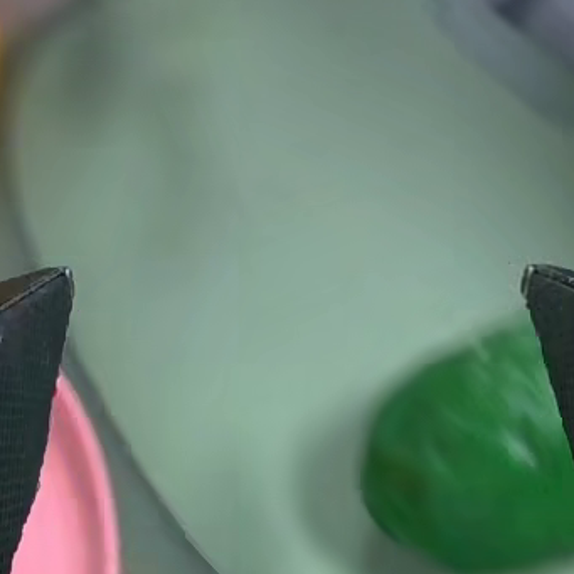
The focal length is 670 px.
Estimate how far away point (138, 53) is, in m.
0.279
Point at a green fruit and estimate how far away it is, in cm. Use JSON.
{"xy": [472, 482], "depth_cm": 13.4}
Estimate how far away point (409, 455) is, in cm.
14.1
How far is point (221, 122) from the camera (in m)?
0.254
